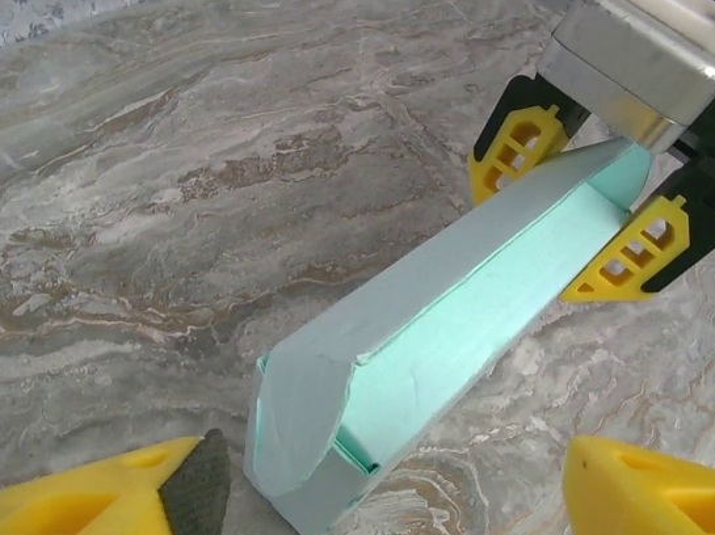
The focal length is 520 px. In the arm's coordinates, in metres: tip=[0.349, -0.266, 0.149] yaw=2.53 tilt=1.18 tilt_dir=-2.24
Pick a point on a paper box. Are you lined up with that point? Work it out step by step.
Paper box: at (457, 311)
Going straight down, the gripper lands: below the picture
Offset right in the picture ≈ 0.023 m
Offset up in the picture ≈ 0.055 m
Picture right, in the arm's axes = (cos(yaw), sin(yaw)) = (cos(2.53), sin(2.53)) = (-0.819, 0.574)
Picture up, in the arm's axes = (-sin(yaw), cos(yaw)) = (-0.574, -0.819)
Move = offset right × picture right + offset up × picture up = 0.023 × (-0.819, 0.574) + 0.055 × (-0.574, -0.819) = (-0.050, -0.032) m
New position = tip + move = (0.349, -0.266) + (-0.050, -0.032) = (0.299, -0.298) m
Distance to move = √((-0.050)² + (-0.032)²) = 0.059 m
Lined up (within 0.02 m)? 0.059 ≥ 0.02, so no
